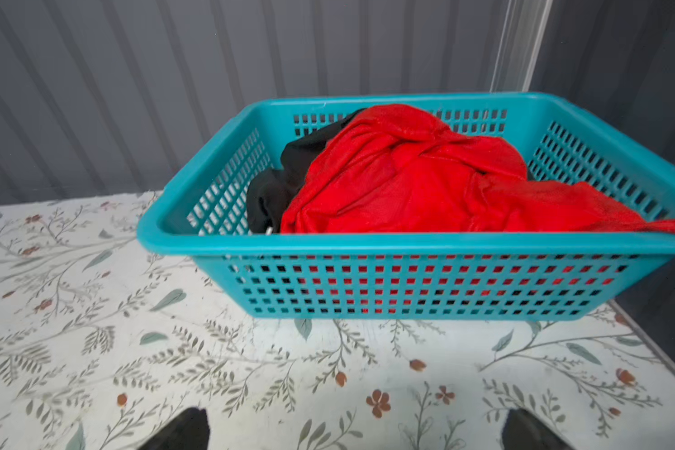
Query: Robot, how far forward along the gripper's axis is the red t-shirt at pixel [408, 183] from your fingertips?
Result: About 221 millimetres
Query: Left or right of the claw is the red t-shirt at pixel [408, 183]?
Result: Right
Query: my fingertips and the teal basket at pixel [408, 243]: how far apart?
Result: About 91 millimetres
